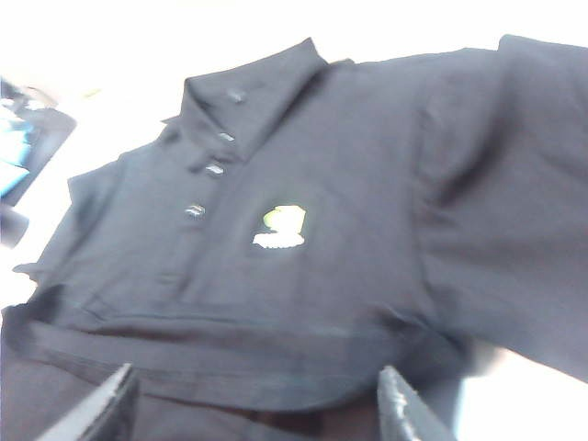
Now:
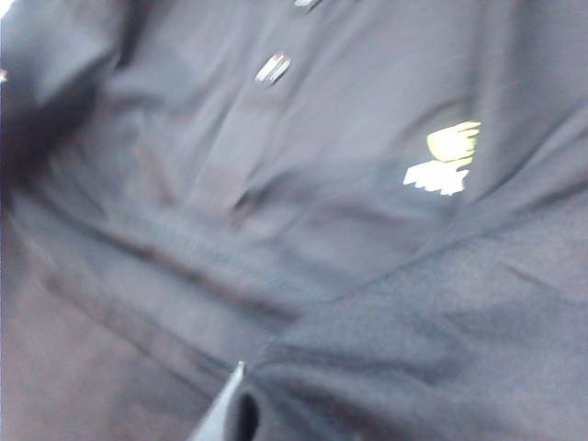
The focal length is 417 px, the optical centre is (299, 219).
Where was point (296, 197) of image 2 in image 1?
[207, 275]
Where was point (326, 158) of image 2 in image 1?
[223, 250]
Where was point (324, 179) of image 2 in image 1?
[222, 261]
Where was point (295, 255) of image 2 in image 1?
[206, 306]
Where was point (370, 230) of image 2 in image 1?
[242, 280]
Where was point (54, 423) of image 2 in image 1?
out of view
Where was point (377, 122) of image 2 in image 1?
[248, 226]
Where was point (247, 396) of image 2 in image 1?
on the gripper
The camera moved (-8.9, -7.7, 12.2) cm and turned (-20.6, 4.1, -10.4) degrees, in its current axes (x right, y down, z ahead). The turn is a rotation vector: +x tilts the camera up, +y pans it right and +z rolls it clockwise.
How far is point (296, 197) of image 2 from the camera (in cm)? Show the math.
In image 1: (207, 275)
Lens distortion: small
Corrected for the turn = (207, 275) rotated by (20.6, -4.1, 10.4) degrees = (177, 102)
Disparity in x = 177 - 296 = -119 px
Pixels from centre = 177 - 299 = -122 px
Depth = (focal length × move right - pixels from centre × move ahead) / disparity = (417 × (-8.9) - (-122) × 12.2) / (-119) = (-3711.3 - (-1488.4)) / (-119) = -2222.9 / (-119) = 18.7 cm
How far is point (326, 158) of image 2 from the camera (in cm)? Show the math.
In image 1: (223, 250)
Lens distortion: small
Corrected for the turn = (223, 250) rotated by (20.6, -4.1, 10.4) degrees = (197, 78)
Disparity in x = 197 - 326 = -129 px
Pixels from centre = 197 - 299 = -102 px
Depth = (focal length × move right - pixels from centre × move ahead) / disparity = (417 × (-8.9) - (-102) × 12.2) / (-129) = (-3711.3 - (-1244.4)) / (-129) = -2466.9 / (-129) = 19.1 cm
